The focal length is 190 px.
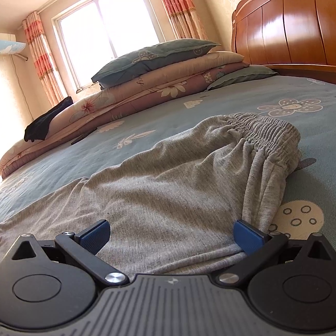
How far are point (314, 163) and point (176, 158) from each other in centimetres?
17.0

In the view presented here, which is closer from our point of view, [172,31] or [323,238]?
[323,238]

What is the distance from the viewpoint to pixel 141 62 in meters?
0.877

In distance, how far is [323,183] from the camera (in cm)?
13.9

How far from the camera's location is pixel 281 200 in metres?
0.141

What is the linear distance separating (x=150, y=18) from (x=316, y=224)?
2.817 metres

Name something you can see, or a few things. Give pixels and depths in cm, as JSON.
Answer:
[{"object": "thick waistband", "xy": [264, 132], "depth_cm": 17.1}]

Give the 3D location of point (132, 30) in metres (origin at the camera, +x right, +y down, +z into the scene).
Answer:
(-0.495, -1.888, 2.111)

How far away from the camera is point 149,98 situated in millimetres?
962

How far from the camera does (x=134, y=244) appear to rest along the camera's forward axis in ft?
0.506

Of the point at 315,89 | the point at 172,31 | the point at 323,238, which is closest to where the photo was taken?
the point at 323,238

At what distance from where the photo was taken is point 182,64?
910 mm

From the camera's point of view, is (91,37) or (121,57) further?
(91,37)

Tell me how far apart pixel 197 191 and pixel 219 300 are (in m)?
0.138

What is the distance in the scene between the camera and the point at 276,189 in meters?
0.135

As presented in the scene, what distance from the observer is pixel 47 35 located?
192.3 cm

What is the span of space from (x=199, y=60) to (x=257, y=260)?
103.7 centimetres

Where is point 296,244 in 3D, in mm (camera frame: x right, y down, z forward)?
(62, 36, 73)
